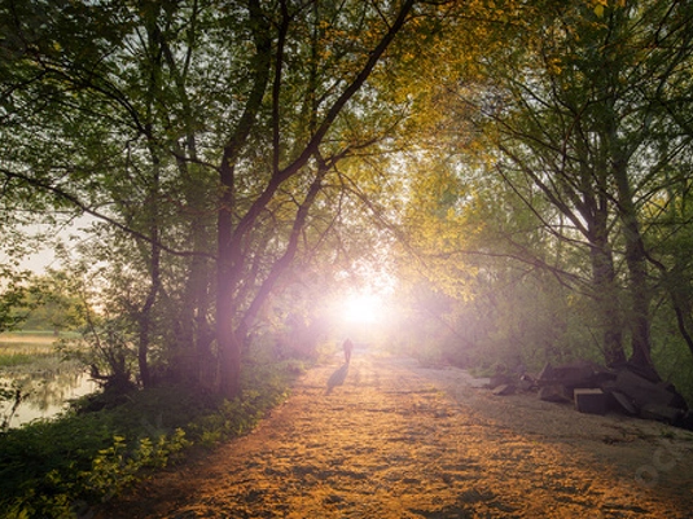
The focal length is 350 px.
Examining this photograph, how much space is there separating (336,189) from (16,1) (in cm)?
772

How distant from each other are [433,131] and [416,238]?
326 centimetres

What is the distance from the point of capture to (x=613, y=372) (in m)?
10.1

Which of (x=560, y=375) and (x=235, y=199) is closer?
(x=235, y=199)

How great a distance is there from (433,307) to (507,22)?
81.2 ft

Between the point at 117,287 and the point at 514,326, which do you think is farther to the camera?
the point at 514,326

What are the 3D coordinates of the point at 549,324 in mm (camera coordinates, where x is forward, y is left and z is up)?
(17429, -10364, -3301)

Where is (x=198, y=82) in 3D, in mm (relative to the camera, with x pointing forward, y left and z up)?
(7701, 3221, 3878)

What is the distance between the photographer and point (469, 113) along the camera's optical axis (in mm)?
11420

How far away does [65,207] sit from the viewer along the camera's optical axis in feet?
32.8

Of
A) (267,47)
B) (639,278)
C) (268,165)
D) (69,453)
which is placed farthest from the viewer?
(639,278)

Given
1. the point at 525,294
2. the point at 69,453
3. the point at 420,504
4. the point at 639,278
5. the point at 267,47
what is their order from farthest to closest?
1. the point at 525,294
2. the point at 639,278
3. the point at 267,47
4. the point at 69,453
5. the point at 420,504

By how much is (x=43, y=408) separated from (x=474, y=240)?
54.6 ft

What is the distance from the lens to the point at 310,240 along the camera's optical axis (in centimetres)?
1413

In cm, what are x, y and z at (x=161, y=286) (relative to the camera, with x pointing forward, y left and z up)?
(1099, 575, -85)

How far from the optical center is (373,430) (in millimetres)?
7388

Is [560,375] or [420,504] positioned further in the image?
[560,375]

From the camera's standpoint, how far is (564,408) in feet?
31.0

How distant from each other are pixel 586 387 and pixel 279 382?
33.0 ft

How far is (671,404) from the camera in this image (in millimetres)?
8390

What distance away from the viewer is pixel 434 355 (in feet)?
88.8

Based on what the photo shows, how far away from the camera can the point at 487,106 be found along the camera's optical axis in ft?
38.8

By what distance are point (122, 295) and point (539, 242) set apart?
17725 mm
